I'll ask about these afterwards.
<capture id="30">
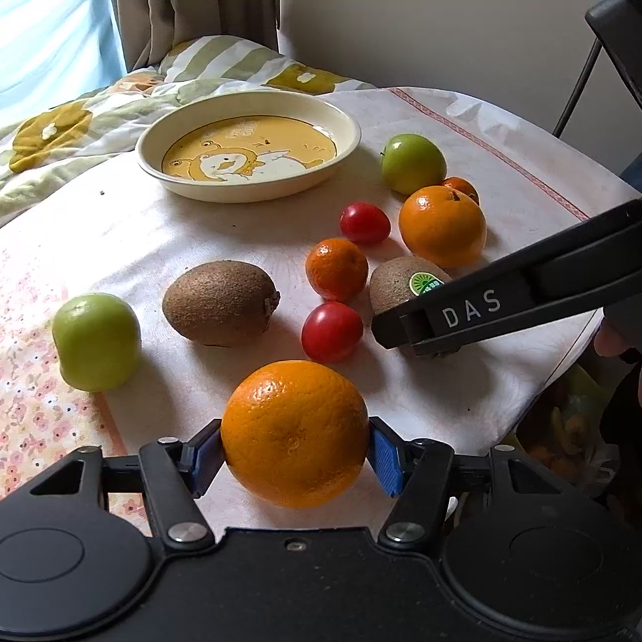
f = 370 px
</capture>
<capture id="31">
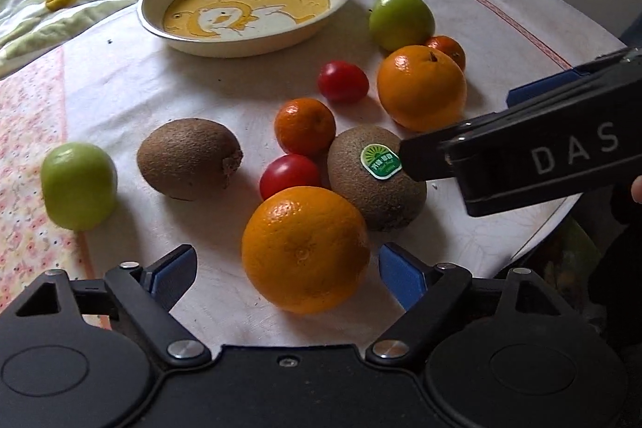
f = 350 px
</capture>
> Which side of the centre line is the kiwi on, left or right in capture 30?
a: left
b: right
a
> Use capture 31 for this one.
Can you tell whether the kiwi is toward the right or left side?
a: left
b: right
a
